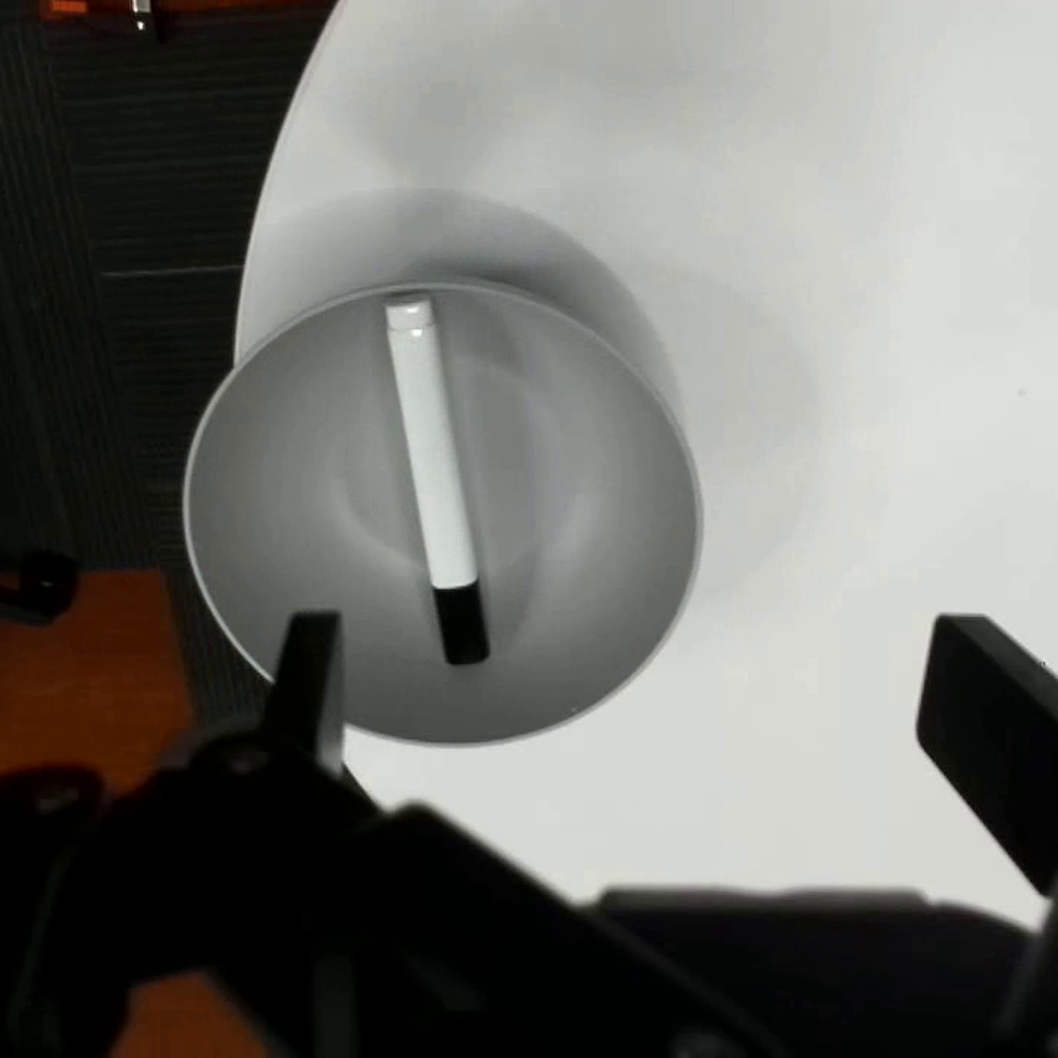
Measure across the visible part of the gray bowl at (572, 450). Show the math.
Physical span ≈ 17.2 cm
Edges: (220, 387), (665, 632)
Span in the image = √((665 − 220)² + (632 − 387)²) = 508 px
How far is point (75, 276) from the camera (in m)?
1.15
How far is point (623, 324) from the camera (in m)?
0.39
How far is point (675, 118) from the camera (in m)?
0.35
